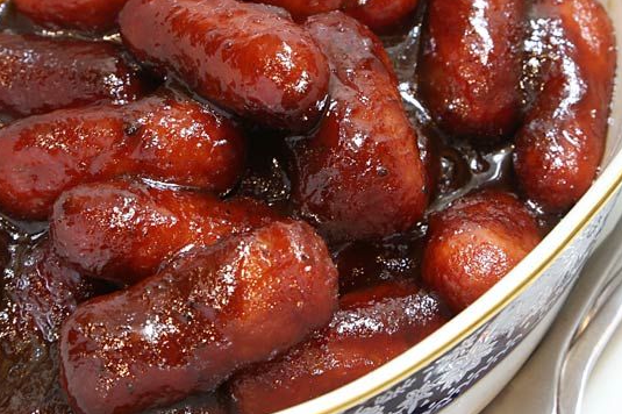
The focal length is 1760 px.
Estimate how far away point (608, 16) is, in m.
0.34
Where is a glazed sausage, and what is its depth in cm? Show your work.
Location: (198, 321)
Edge pixels: (65, 385), (328, 257)
Span in the image = sqrt((328 - 65)^2 + (385 - 257)^2) = 292 px
Actual span ≈ 4.6 cm
Depth = focal length * actual span / span in the image = 1760 * 4.6 / 292 = 27.7 cm
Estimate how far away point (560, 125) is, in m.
0.31
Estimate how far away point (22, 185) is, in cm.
30.3
